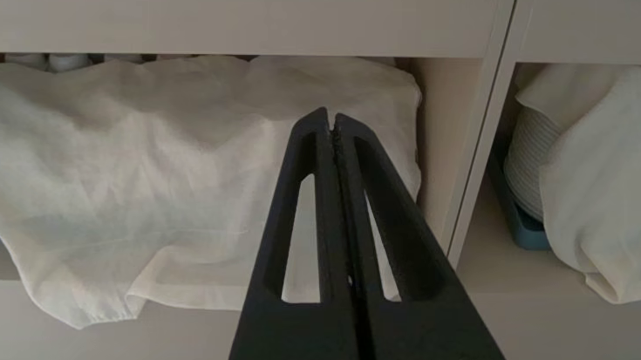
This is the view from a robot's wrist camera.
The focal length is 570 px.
Question: Let me know the depth of the surface at (171, 49). I need it in cm.
Answer: 58.4 cm.

Question: Along the viewing direction, how far away is the surface at (213, 309)? I need it in cm.
Answer: 85.9 cm.

Question: Estimate the real-world distance between the surface at (206, 270) and the surface at (182, 256). I need it in cm.
Answer: 4.3 cm.

Question: So how far away from us is the surface at (182, 256) in this picture? I need it in cm.
Answer: 85.7 cm.

Question: From this vantage point, how far off is the surface at (630, 185)? I need it in cm.
Answer: 83.3 cm.

